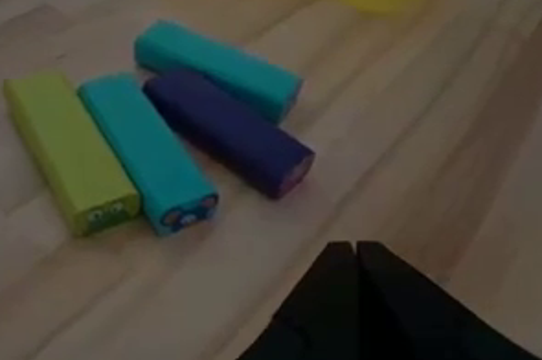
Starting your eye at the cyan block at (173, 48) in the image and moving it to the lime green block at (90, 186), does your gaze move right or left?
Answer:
left
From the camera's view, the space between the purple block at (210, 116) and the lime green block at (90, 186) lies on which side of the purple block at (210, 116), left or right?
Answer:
left
